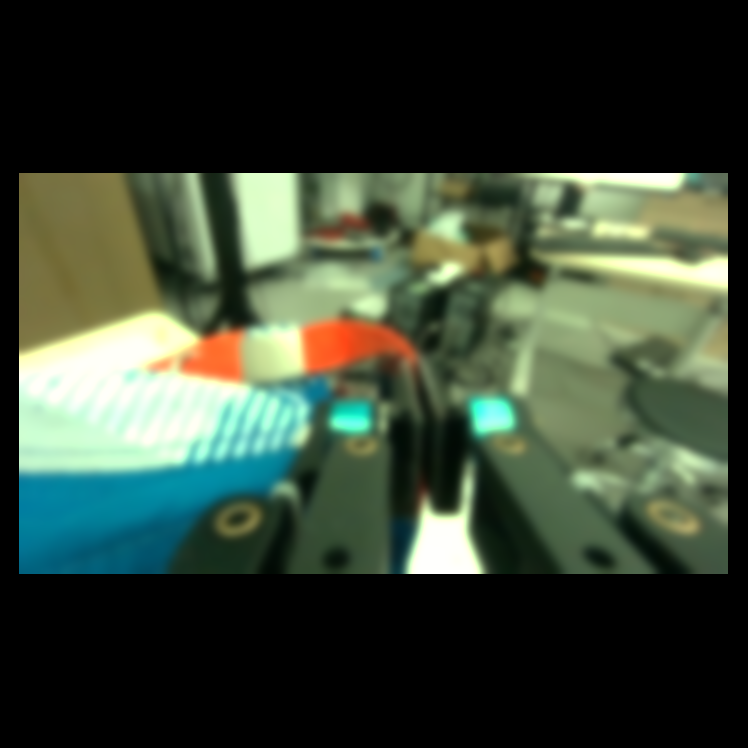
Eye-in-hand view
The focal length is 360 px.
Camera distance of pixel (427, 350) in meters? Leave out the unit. 1.74
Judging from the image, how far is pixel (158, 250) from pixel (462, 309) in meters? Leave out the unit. 1.87
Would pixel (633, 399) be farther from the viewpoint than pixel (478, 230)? No.
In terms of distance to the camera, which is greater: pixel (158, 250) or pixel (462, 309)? pixel (158, 250)
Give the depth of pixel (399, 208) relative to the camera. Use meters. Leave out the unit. 3.22
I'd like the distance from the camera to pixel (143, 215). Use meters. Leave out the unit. 2.11
